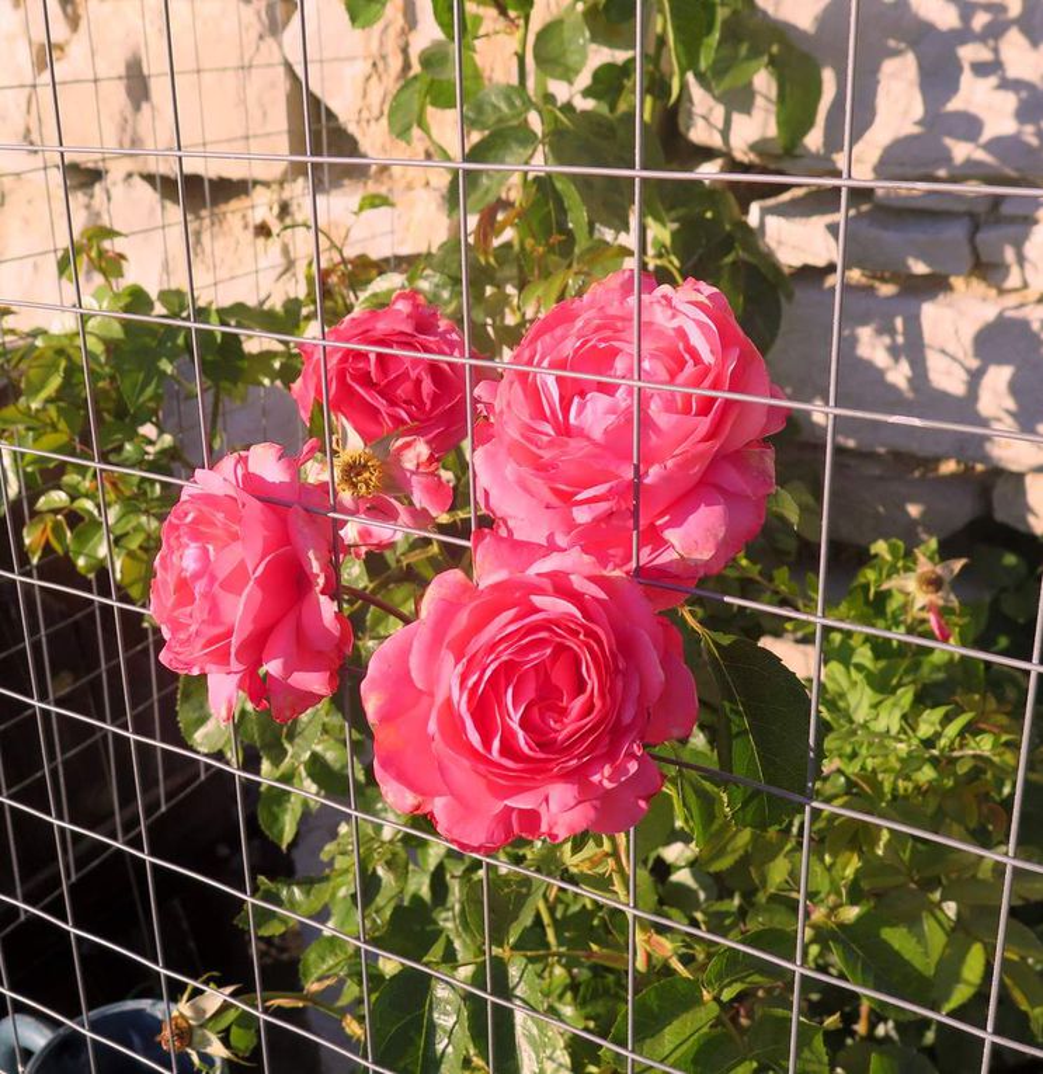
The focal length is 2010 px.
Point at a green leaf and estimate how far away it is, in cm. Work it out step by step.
Pixel: (761, 727)
Endpoints: (746, 639), (776, 824)
Size in pixels = √((776 - 746)² + (824 - 639)²) = 187 px
True size ≈ 5.9 cm
Distance = focal length · true size / size in pixels = 2010 · 5.9 / 187 = 63.4 cm
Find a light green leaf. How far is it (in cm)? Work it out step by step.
Pixel: (664, 1022)
Endpoints: (602, 1059), (711, 1001)
Size in pixels = √((711 - 602)² + (1059 - 1001)²) = 123 px
True size ≈ 4.4 cm
Distance = focal length · true size / size in pixels = 2010 · 4.4 / 123 = 71.9 cm
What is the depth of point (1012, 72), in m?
1.032
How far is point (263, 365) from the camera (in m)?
1.022
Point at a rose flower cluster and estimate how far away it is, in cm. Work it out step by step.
Pixel: (545, 569)
Endpoints: (214, 709), (775, 389)
Size in pixels = √((775 - 214)² + (709 - 389)²) = 646 px
True size ≈ 19.5 cm
Distance = focal length · true size / size in pixels = 2010 · 19.5 / 646 = 60.7 cm
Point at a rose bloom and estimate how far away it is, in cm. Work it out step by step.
Pixel: (528, 698)
Endpoints: (374, 763), (680, 636)
Size in pixels = √((680 - 374)² + (763 - 636)²) = 331 px
True size ≈ 9.7 cm
Distance = focal length · true size / size in pixels = 2010 · 9.7 / 331 = 58.9 cm
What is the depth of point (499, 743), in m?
0.584
